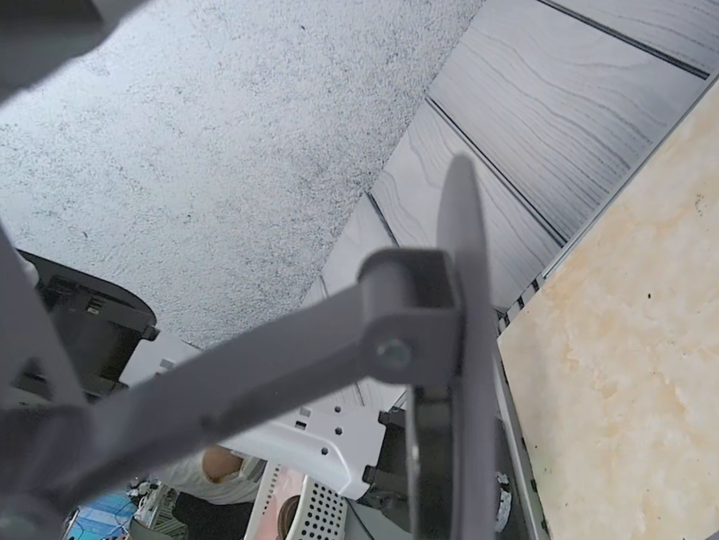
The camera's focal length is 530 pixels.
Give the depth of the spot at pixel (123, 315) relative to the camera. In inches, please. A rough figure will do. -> I'd say 16 inches.
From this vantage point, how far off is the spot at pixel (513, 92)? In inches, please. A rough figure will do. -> About 23 inches from the camera.
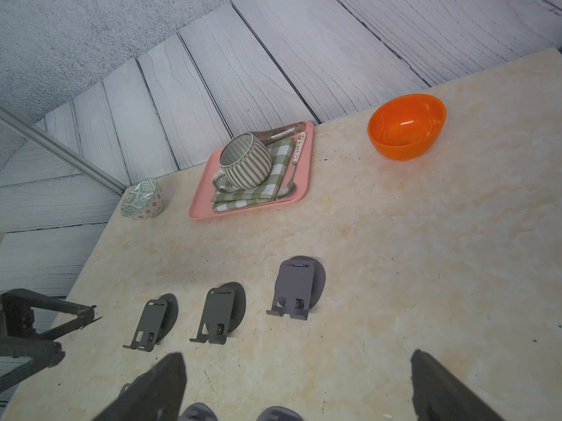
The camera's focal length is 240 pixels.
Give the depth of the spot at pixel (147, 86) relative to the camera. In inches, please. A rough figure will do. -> I'd say 23 inches.
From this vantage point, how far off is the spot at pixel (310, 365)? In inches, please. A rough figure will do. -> About 12 inches from the camera.
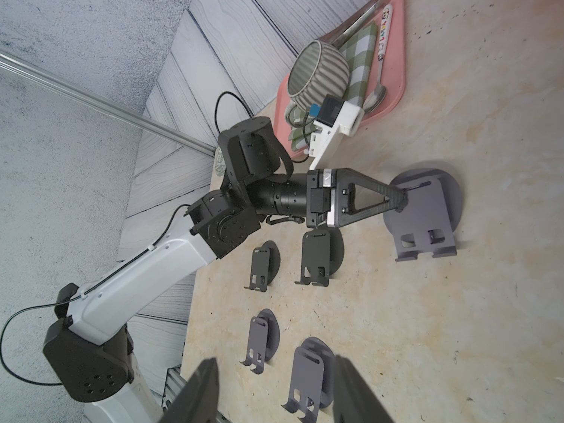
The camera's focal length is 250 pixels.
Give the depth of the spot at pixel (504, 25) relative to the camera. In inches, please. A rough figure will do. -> I'd say 11 inches.
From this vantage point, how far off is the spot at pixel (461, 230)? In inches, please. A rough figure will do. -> About 11 inches from the camera.
